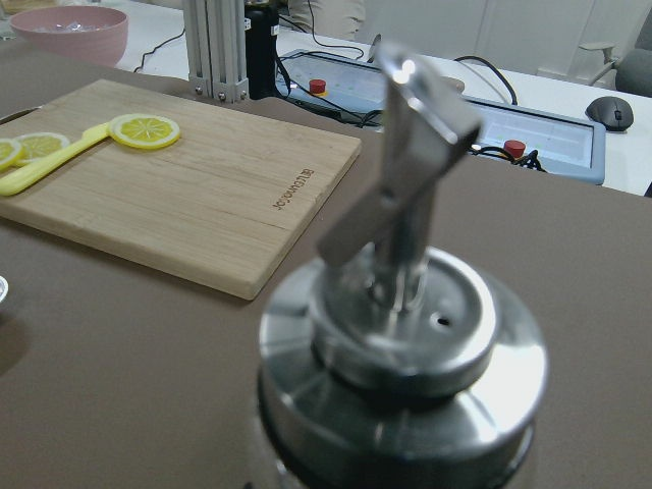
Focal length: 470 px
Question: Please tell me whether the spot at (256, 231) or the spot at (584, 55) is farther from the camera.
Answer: The spot at (584, 55).

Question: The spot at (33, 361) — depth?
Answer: Around 269 millimetres.

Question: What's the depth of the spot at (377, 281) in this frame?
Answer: 150 millimetres from the camera.

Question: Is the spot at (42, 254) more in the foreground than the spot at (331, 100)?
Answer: Yes

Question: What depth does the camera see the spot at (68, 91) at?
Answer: 568 millimetres or so.

